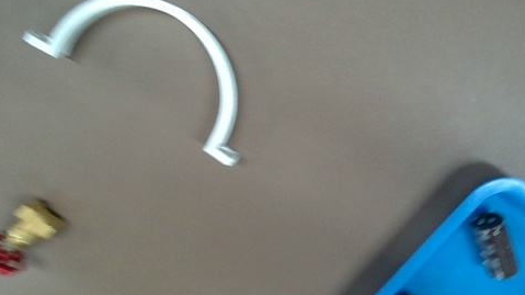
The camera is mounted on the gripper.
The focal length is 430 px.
Planning a pinch grasp: is the black capacitor at (488, 225) narrower than the 2 inches finger gap?
a) Yes
b) No
a
What's the camera's distance to the black capacitor at (488, 225)?
a) 24.7 inches
b) 15.4 inches
c) 39.6 inches
b
The length of the black capacitor at (488, 225) is what?
a) 2.6 inches
b) 1.4 inches
a
